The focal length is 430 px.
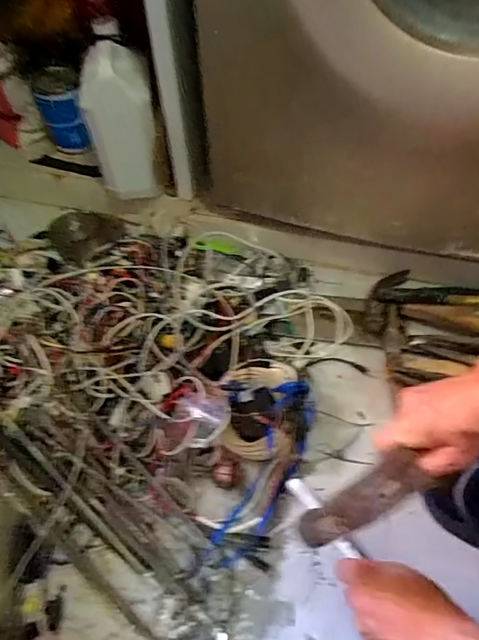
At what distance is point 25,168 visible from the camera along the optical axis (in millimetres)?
818

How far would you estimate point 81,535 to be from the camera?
52.7 cm

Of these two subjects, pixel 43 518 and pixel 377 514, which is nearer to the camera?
pixel 377 514

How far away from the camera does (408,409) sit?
408 mm

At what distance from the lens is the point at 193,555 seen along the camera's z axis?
0.512 meters

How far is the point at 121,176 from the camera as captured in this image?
2.412 ft

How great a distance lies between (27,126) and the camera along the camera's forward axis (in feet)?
2.823

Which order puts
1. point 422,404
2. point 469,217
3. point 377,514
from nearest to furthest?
1. point 377,514
2. point 422,404
3. point 469,217

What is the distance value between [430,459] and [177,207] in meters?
0.592

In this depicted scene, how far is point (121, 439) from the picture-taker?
0.558 meters

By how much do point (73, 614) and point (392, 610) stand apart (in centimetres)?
35.4

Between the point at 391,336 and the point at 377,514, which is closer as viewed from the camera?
the point at 377,514

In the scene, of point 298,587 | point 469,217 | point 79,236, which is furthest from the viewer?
point 79,236

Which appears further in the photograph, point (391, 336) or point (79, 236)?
point (79, 236)

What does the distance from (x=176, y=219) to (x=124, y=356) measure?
1.031 feet

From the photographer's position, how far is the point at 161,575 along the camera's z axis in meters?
0.491

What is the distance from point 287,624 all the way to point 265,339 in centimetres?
37.1

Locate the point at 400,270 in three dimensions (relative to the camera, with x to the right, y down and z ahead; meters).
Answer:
(0.272, -0.084, 0.724)

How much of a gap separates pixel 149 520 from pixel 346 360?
356 millimetres

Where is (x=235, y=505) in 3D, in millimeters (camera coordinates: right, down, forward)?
(-5, 237, 548)

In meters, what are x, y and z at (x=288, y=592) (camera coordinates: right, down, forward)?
(0.058, 0.317, 0.498)

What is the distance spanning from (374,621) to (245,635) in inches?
6.15

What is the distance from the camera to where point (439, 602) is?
0.383m
